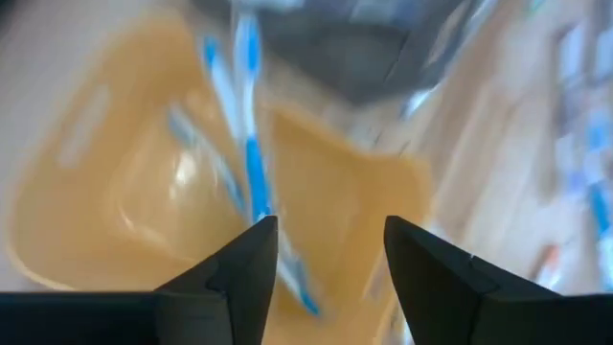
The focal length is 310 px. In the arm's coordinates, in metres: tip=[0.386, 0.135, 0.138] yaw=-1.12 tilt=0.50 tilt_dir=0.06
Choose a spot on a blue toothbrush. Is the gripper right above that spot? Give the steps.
Blue toothbrush: pixel (251, 152)
Where the gripper would land: (286, 218)
Gap right in the picture ~ -0.028 m
Gap up in the picture ~ 0.043 m
Picture right, in the arm's axes = (cos(yaw), sin(yaw)) = (cos(-1.12), sin(-1.12)) = (0.436, -0.900)
Picture up, in the arm's axes = (-sin(yaw), cos(yaw)) = (0.900, 0.436)
Move = gap right * picture right + gap up * picture up = -0.028 * (0.436, -0.900) + 0.043 * (0.900, 0.436) = (0.026, 0.044) m
Target = tip + move = (0.386, 0.135) + (0.026, 0.044) = (0.412, 0.179) m
Length of the move = sqrt(0.026**2 + 0.044**2) = 0.051 m
Lined up (within 0.02 m)? 0.051 >= 0.02, so no
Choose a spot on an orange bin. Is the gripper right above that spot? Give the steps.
Orange bin: pixel (144, 192)
Where the gripper would land: (286, 218)
Gap right in the picture ~ -0.103 m
Gap up in the picture ~ 0.020 m
Picture right, in the arm's axes = (cos(yaw), sin(yaw)) = (cos(-1.12), sin(-1.12)) = (0.436, -0.900)
Picture up, in the arm's axes = (-sin(yaw), cos(yaw)) = (0.900, 0.436)
Move = gap right * picture right + gap up * picture up = -0.103 * (0.436, -0.900) + 0.020 * (0.900, 0.436) = (-0.027, 0.101) m
Target = tip + move = (0.386, 0.135) + (-0.027, 0.101) = (0.359, 0.236) m
Length of the move = sqrt((-0.027)**2 + 0.101**2) = 0.105 m
Lined up (within 0.02 m)? 0.105 >= 0.02, so no
